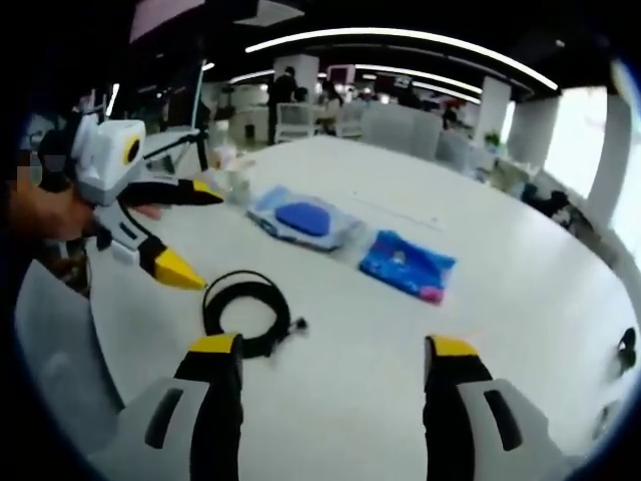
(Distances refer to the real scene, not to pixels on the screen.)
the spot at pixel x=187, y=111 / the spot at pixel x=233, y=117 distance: 4880 mm
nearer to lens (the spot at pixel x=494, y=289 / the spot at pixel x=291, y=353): The spot at pixel x=291, y=353
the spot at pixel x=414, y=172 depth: 685 mm
